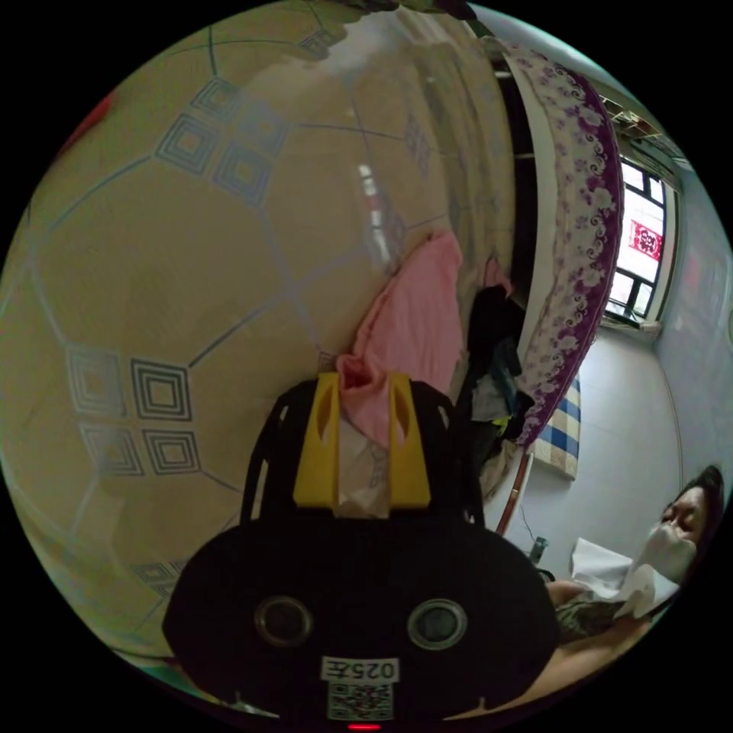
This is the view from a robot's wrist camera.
So how far away from us is pixel [202, 308] in this picture? Answer in inches. Round it. about 4 in
So how far away from us is pixel [533, 527] in this picture? Answer in inches. Round it. about 48 in
So how far away from us is pixel [316, 360] in this picture? Answer in inches. Round it. about 7 in
So how far away from us is pixel [372, 272] in this picture? Answer in inches. Round it. about 8 in
So how far away from us is pixel [510, 396] in this picture? Answer in inches. Round it. about 36 in
So how far away from us is pixel [499, 447] in this picture? Answer in inches. Round it. about 45 in
Find the real distance, not the image one, between pixel [316, 360] and pixel [246, 322]. Answer in inches. Round it. about 3 in
